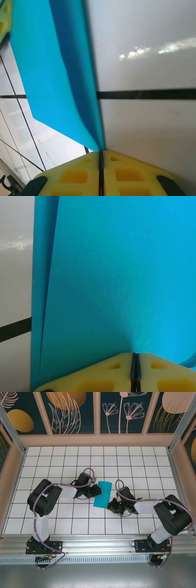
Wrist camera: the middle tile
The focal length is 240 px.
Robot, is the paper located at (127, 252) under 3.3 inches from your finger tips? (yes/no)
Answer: yes
